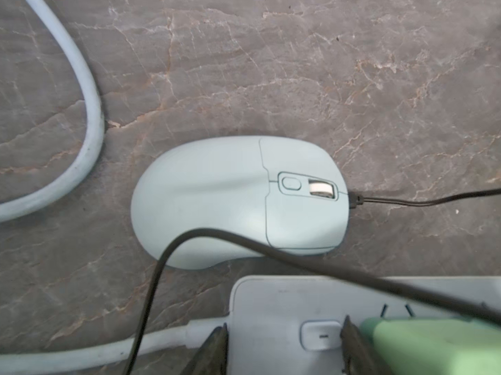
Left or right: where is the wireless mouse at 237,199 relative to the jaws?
For the wireless mouse at 237,199, it's left.
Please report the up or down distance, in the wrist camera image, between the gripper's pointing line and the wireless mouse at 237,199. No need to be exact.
Just 5 cm up.
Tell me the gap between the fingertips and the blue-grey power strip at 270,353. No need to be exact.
About 1 cm straight-line.
